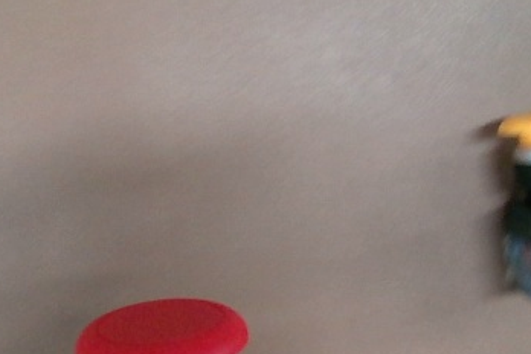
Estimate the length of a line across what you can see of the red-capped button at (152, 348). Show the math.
Real span ≈ 3.7 cm
Edge pixels: (77, 348), (241, 348)
Span in pixels = 241 − 77 = 164 px
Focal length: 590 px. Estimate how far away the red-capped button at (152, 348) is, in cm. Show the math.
Depth = focal length × real span / span in pixels = 590 × 3.7 / 164 = 13.3 cm
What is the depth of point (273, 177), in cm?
26.4
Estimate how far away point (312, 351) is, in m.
0.282
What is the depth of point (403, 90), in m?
0.255
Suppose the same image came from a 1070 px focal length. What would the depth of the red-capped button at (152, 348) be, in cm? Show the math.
Depth = focal length × real span / span in pixels = 1070 × 3.7 / 164 = 24.1 cm
